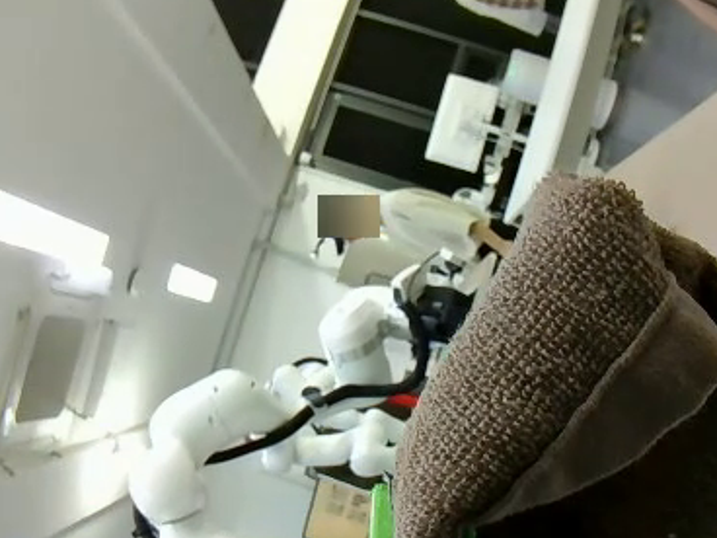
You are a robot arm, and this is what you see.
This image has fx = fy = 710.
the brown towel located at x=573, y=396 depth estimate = 0.107 m
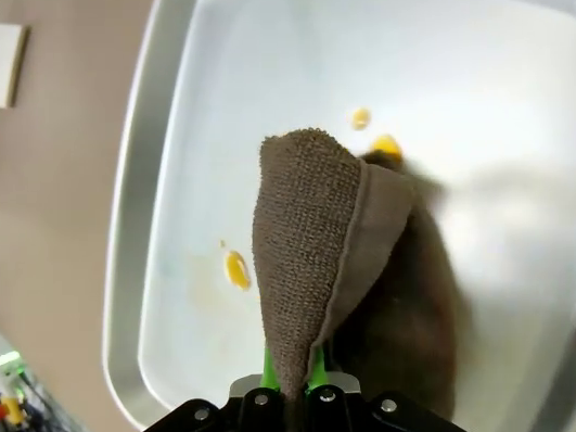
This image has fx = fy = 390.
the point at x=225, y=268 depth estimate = 0.242 m
